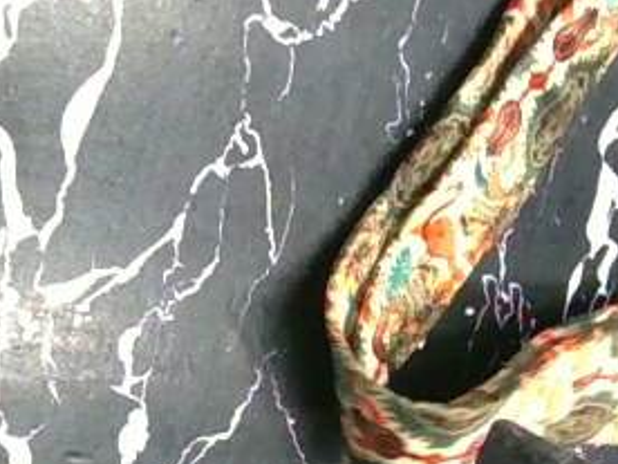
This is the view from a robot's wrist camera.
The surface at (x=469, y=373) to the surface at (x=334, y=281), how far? ~79 millimeters.
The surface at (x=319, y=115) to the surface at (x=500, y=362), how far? ~117 millimeters.
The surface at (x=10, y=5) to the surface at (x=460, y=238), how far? ~147 millimeters.
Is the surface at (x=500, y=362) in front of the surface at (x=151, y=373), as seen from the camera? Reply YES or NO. NO.
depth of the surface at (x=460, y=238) ~295 millimeters.
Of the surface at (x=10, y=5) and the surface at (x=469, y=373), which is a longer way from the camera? The surface at (x=469, y=373).
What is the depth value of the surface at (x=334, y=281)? ~269 millimeters.
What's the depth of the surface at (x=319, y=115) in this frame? ~267 millimeters.
